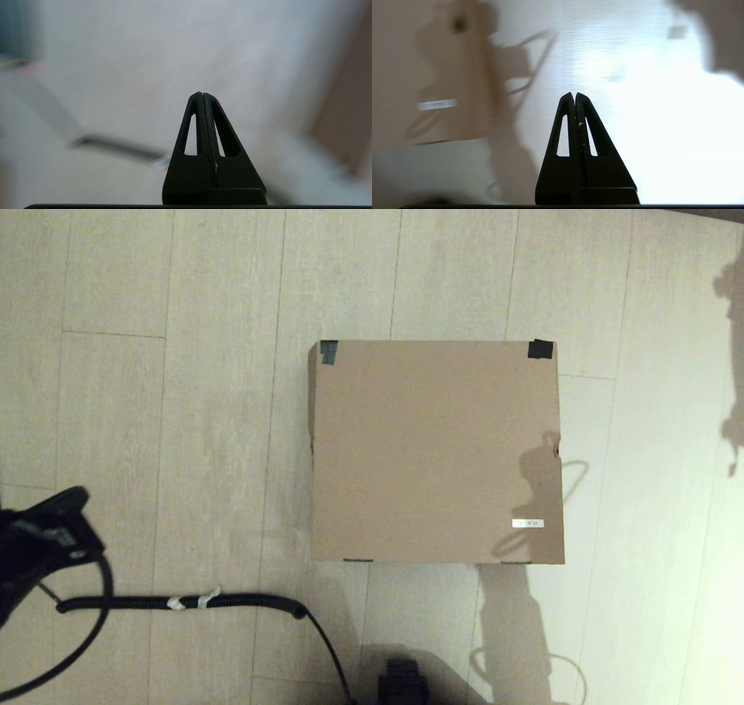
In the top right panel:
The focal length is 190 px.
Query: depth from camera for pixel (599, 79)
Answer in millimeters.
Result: 408
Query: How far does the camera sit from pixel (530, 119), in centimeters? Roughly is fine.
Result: 42
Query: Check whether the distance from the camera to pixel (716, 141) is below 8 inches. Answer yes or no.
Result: no
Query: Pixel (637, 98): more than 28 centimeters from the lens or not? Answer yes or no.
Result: yes
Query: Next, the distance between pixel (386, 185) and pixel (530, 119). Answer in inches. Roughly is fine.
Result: 15
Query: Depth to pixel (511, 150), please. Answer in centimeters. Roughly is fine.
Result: 44
